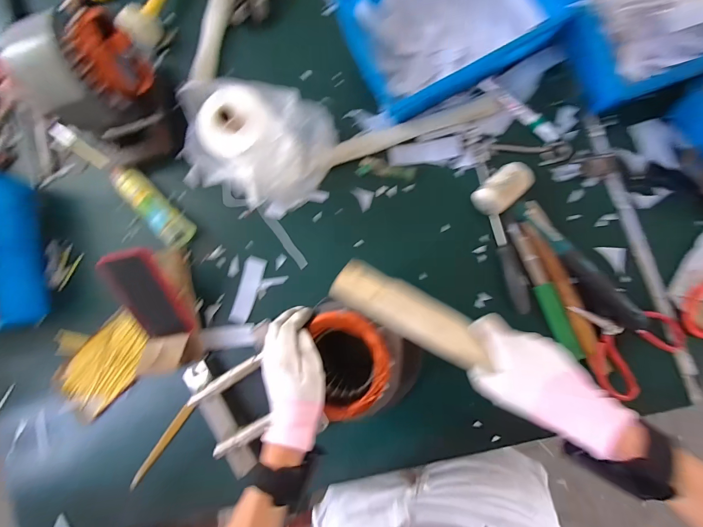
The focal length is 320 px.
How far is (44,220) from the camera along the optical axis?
626 millimetres

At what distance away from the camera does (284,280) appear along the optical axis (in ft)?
1.831

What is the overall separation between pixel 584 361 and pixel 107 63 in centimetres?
81.5

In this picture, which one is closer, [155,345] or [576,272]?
[576,272]

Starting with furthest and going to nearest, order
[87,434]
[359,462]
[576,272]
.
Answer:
[87,434] > [359,462] > [576,272]

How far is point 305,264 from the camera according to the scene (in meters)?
0.557

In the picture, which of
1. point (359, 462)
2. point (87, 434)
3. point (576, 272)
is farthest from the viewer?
point (87, 434)

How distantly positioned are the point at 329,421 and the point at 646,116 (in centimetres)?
66.5

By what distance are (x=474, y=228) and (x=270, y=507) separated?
0.449 metres

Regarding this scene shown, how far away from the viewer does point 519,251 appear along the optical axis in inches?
19.70

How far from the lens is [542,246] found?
48.3 cm

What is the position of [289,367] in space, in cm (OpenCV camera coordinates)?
(-7.1, 11.8, 36.6)

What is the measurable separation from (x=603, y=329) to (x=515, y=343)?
225 millimetres

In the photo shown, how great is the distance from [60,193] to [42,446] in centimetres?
47.8

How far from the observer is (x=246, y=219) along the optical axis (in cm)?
57.5

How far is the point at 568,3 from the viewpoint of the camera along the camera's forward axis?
414 mm

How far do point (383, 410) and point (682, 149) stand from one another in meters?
0.579

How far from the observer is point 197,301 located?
577 millimetres

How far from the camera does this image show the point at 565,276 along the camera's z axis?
0.469m

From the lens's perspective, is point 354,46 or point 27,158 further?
point 27,158

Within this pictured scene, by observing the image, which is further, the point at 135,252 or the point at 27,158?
the point at 27,158

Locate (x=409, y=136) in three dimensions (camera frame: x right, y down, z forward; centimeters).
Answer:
(9.5, -21.0, 53.1)

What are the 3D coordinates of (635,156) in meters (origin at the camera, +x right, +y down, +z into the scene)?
(0.417, -0.157, 0.473)
